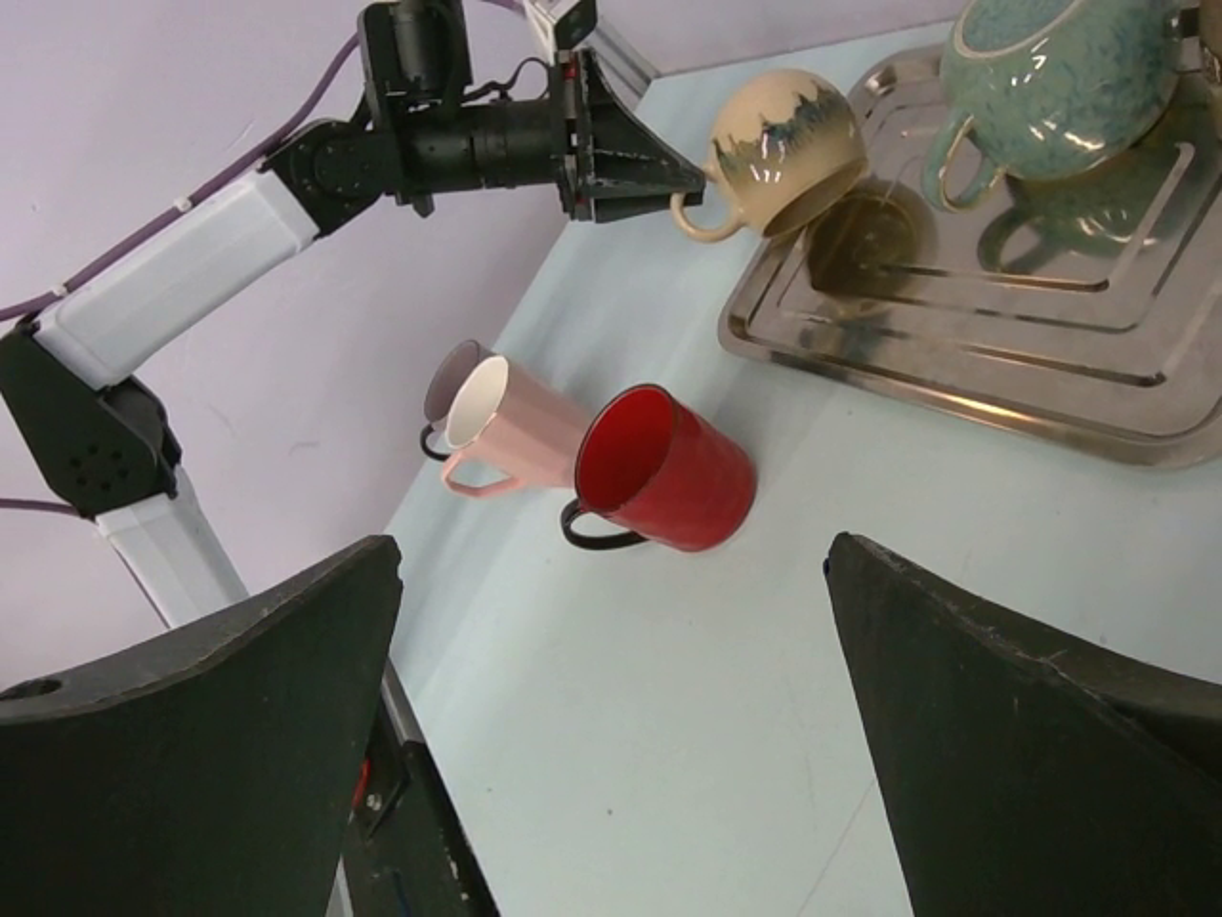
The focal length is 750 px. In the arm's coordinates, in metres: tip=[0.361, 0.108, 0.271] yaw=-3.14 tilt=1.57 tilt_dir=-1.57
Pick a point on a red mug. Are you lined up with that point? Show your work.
Red mug: pixel (659, 472)
Going straight down, the gripper lands at: (1069, 799)
Error right in the picture ~ -0.131 m
Error up in the picture ~ 0.186 m
Picture right, in the arm's axes = (cos(yaw), sin(yaw)) = (cos(-3.14), sin(-3.14)) = (-1.000, -0.002)
Picture up, in the arm's axes = (-sin(yaw), cos(yaw)) = (0.002, -1.000)
Move = error right * picture right + error up * picture up = -0.131 * (-1.000, -0.002) + 0.186 * (0.002, -1.000) = (0.131, -0.186) m
Goal = tip + move = (0.361, 0.108) + (0.131, -0.186) = (0.492, -0.078) m
Distance to move = sqrt(0.131**2 + (-0.186)**2) = 0.228 m
Lined up (within 0.02 m)? 0.228 >= 0.02, so no
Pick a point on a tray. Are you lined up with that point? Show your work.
Tray: pixel (1054, 314)
Going straight down, the gripper lands at: (1069, 799)
Error right in the picture ~ 0.076 m
Error up in the picture ~ 0.222 m
Picture right, in the arm's axes = (cos(yaw), sin(yaw)) = (cos(-3.14), sin(-3.14)) = (-1.000, -0.002)
Picture up, in the arm's axes = (-sin(yaw), cos(yaw)) = (0.002, -1.000)
Move = error right * picture right + error up * picture up = 0.076 * (-1.000, -0.002) + 0.222 * (0.002, -1.000) = (-0.076, -0.222) m
Goal = tip + move = (0.361, 0.108) + (-0.076, -0.222) = (0.285, -0.114) m
Distance to move = sqrt((-0.076)**2 + (-0.222)**2) = 0.235 m
Lined up (within 0.02 m)? 0.235 >= 0.02, so no
